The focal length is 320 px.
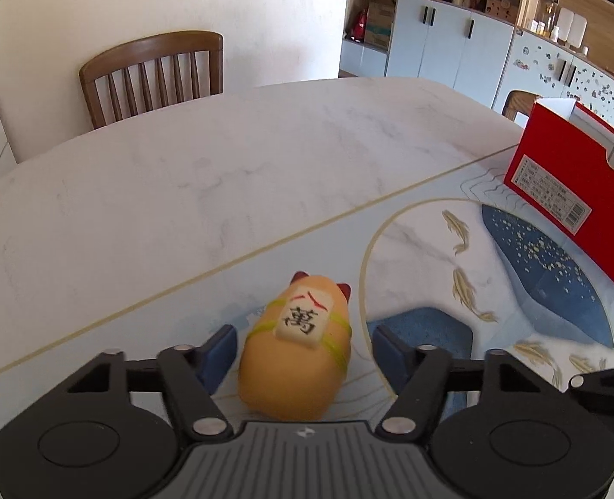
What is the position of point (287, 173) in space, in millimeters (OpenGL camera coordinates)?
(-18, 70, -291)

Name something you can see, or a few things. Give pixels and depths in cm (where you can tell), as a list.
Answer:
- red open box (584, 187)
- marble table (221, 161): 30.0 cm
- orange lucky-cat toy (297, 350): 12.3 cm
- wooden chair (157, 47): 75.0 cm

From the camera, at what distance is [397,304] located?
0.661 ft

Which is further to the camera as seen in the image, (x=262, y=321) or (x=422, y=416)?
(x=262, y=321)

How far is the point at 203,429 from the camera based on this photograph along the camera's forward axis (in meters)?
0.06

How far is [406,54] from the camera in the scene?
7.017 feet

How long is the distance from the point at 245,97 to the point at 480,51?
206.9 centimetres

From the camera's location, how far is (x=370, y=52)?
2.44 meters

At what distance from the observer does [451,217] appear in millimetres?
269

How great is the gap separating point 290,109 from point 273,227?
23.0cm

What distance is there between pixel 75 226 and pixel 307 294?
0.728 ft

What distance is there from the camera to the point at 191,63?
0.86 metres

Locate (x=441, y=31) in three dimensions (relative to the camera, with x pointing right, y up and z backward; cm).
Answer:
(97.1, 157.6, -178.5)

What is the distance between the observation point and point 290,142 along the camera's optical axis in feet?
1.09

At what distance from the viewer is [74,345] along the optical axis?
0.518 ft

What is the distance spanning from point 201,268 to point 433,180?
23.9cm

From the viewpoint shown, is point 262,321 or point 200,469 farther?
point 262,321
